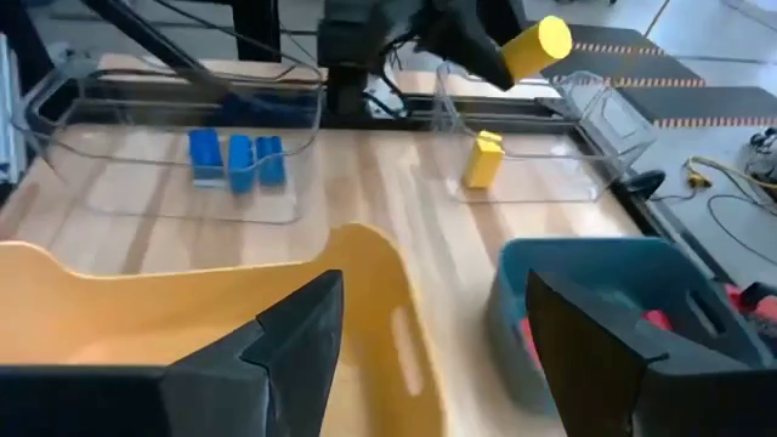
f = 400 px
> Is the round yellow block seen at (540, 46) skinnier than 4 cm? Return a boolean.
True
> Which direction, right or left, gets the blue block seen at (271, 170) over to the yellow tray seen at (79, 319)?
left
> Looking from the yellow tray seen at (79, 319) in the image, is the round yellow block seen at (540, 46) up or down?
up
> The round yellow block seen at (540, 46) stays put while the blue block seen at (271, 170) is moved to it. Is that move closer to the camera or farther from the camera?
closer
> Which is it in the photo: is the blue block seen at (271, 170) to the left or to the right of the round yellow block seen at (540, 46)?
left
